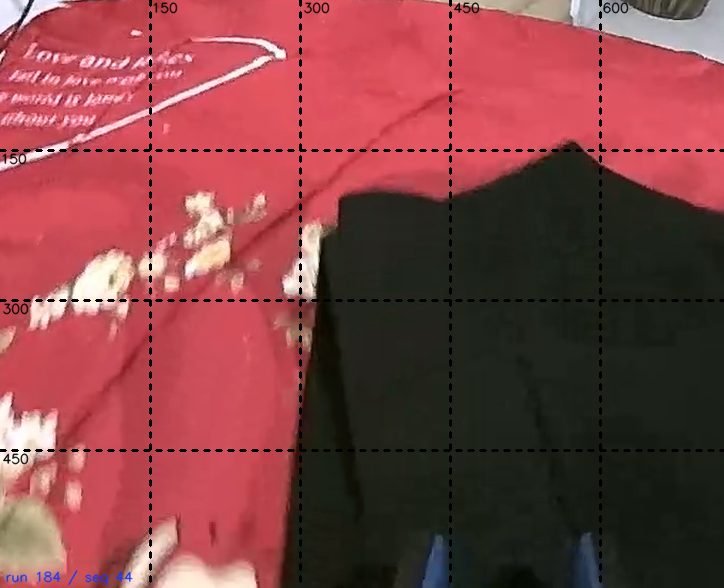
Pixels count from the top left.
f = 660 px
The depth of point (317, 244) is 0.255 meters.
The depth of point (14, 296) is 0.266 meters.
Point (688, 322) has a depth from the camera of 0.177 meters.
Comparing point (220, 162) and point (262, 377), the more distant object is point (220, 162).
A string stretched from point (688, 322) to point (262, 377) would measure 0.136 meters.
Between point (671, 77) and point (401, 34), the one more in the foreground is point (671, 77).
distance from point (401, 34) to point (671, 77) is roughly 0.175 meters
